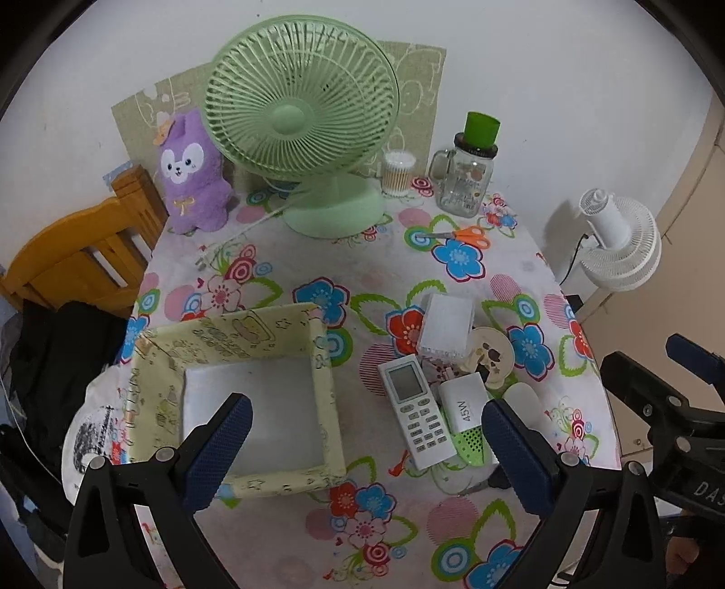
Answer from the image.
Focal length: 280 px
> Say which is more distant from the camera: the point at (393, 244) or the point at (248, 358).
The point at (393, 244).
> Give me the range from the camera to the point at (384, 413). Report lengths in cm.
28.7 centimeters.
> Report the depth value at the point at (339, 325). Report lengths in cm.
34.0 centimeters.
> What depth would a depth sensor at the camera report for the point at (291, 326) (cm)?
25.4 centimeters.
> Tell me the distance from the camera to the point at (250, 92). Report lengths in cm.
18.1 centimeters.
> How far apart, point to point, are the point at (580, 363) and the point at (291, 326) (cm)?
39.6 centimeters.
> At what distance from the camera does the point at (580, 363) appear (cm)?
31.6 centimeters.
